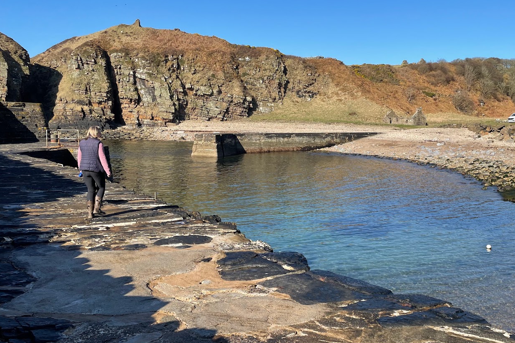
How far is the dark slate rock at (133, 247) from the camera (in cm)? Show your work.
Endpoints: (120, 248), (146, 245)
True size ≈ 35.7 cm
Size in pixels = √((146 − 120)² + (248 − 245)²) = 26 px
Focal length ≈ 490 px
Depth = focal length × true size ÷ size in pixels = 490 × 35.7 ÷ 26 = 672.8 cm
